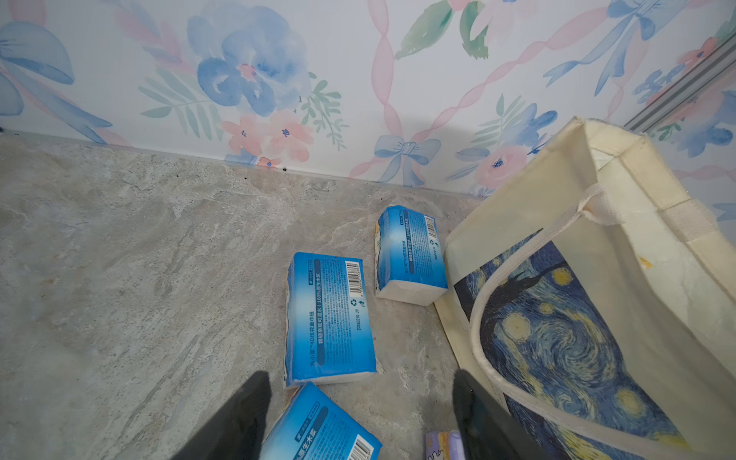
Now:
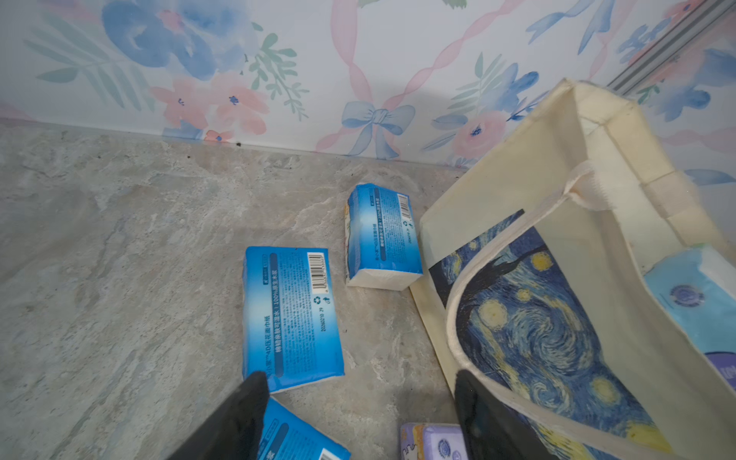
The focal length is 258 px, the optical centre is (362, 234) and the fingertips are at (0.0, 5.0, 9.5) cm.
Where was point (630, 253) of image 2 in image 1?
[639, 262]
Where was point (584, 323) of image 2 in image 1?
[606, 335]
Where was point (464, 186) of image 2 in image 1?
[488, 208]
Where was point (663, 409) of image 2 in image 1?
[684, 412]
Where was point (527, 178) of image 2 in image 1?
[545, 200]
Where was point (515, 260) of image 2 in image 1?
[536, 275]
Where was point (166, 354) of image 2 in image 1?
[221, 342]
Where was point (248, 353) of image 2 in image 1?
[294, 342]
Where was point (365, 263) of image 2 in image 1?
[395, 275]
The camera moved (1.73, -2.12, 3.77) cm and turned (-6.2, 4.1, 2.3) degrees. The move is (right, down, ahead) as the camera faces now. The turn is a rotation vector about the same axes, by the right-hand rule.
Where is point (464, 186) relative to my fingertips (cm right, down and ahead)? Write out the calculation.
Match in image 1: (488, 208)
Lens distortion: small, but non-square pixels can throw off triangulation
Depth by eye ≈ 29.8 cm
Right of the camera ≈ 11.8 cm
Down from the camera ≈ -5.1 cm
From the fingertips = (right, down, depth) − fingertips = (11.8, -5.1, 29.8) − (0.0, 5.0, 9.5) = (11.8, -10.1, 20.3) cm
Between the fingers? no
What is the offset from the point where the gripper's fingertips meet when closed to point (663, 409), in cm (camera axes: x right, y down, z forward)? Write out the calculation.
Match in image 1: (684, 412)
Lens distortion: small
With the camera's turn undone = (684, 412) rotated by (6.2, -4.1, -2.3) degrees = (629, 351)
Parallax in y = 351 − 409 = -58 px
Pixels from centre = 351 − 234 = 117 px
Depth = (focal length × move down − pixels from centre × move ahead) ÷ parallax = (258 × (-2.12) − 117 × 3.77) ÷ (-58) = (-546.96 − 441.09) ÷ (-58) = -988.05 ÷ (-58) = 17.0 cm
Right of the camera ≈ 20.0 cm
Down from the camera ≈ 10.9 cm
From the fingertips = (right, down, depth) − fingertips = (20.0, 10.9, 17.0) − (0.0, 5.0, 9.5) = (20.0, 5.9, 7.5) cm
Between the fingers? no
